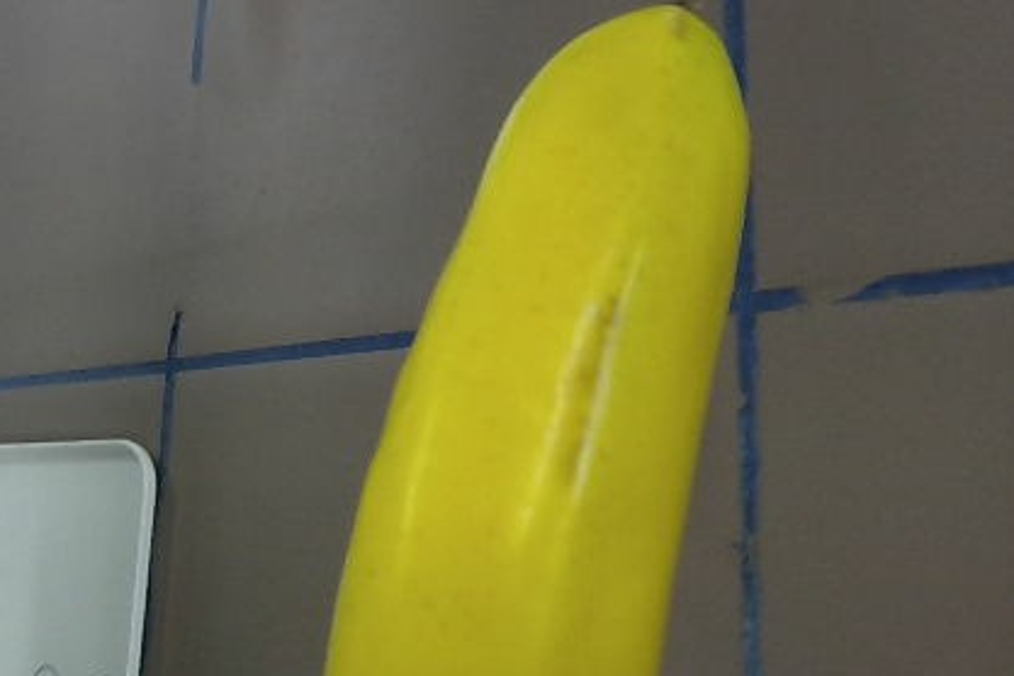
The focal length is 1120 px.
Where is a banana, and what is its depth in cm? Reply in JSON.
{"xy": [516, 536], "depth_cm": 13.0}
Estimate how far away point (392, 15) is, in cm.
69.2
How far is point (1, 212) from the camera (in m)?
0.947
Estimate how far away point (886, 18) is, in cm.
49.5
